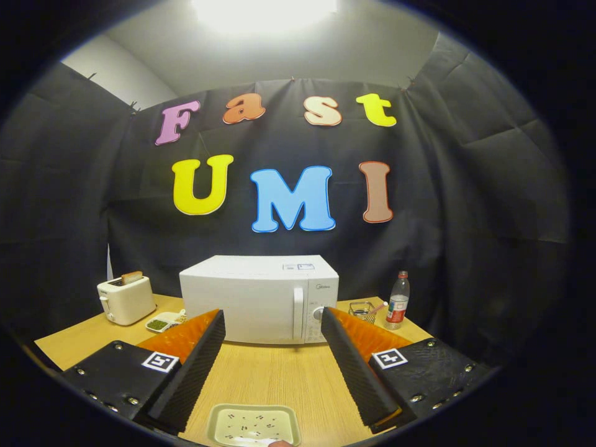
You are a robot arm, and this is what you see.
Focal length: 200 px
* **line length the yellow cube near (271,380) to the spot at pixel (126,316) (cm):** not found
* **the white toaster distance from viewpoint (cm):** 43
* **wooden table position in the image:** (275,375)
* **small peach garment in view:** no
* **nearer the camera, the white microwave or the spot at pixel (174,112):** white microwave
